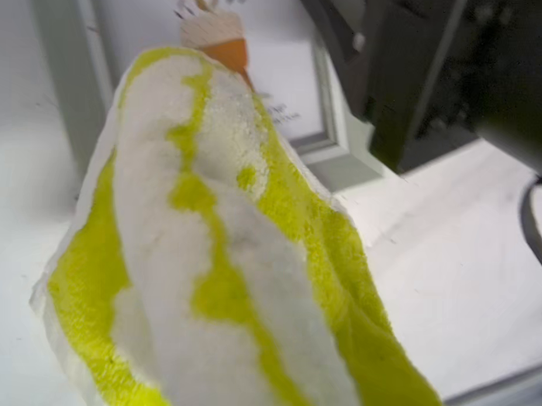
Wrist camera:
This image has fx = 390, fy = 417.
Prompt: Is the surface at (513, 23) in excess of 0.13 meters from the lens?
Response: No.

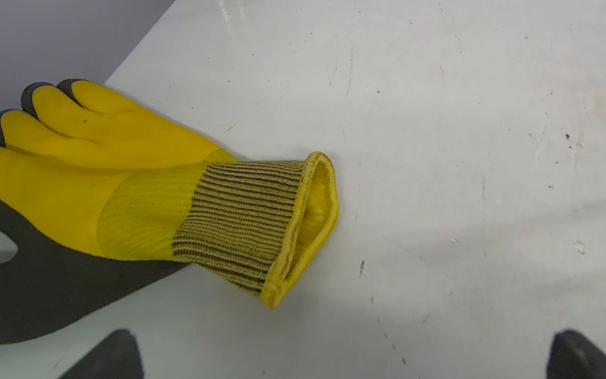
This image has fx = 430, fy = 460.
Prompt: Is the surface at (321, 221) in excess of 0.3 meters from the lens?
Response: No.

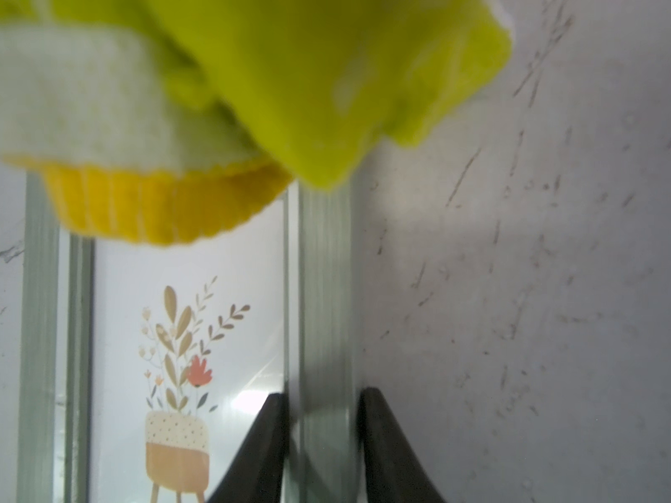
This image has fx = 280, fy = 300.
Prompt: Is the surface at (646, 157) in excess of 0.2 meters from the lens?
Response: No.

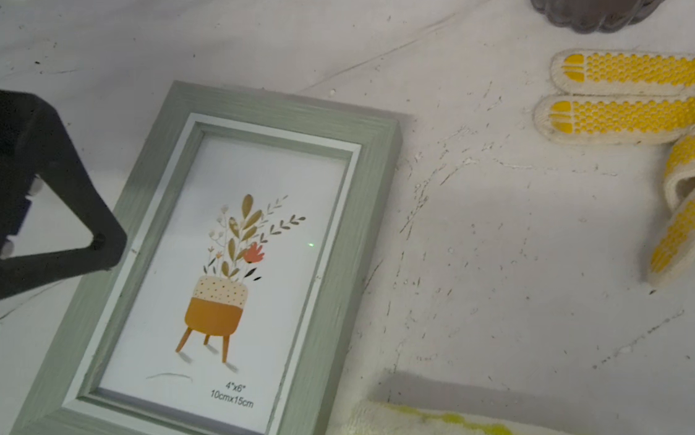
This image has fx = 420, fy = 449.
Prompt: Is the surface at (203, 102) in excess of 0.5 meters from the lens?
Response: No.

